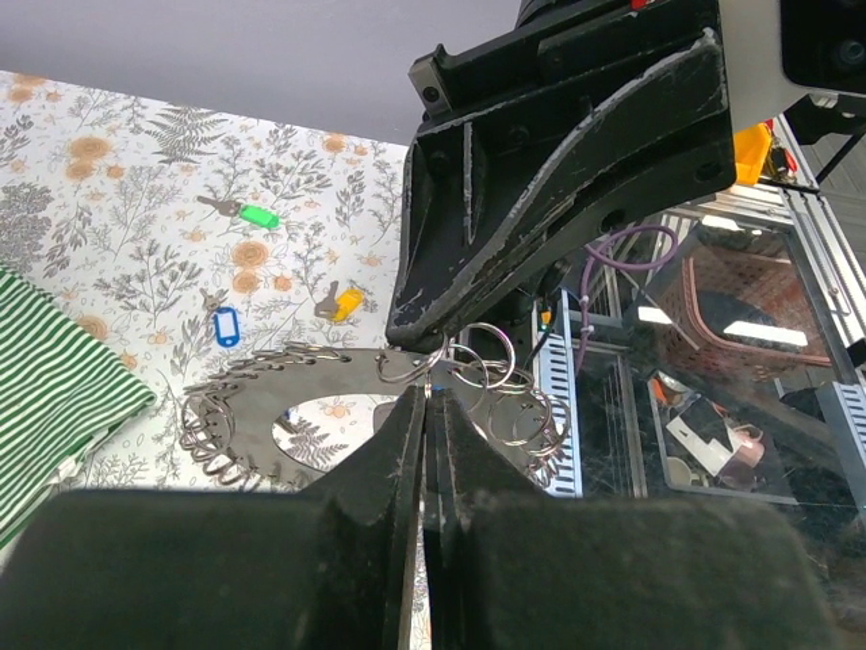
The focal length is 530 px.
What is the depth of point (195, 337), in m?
0.53
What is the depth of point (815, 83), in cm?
15.5
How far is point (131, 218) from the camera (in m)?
0.60
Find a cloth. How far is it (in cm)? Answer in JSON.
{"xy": [68, 392], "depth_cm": 46.4}
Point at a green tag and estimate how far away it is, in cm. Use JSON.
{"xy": [257, 215], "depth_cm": 63.1}
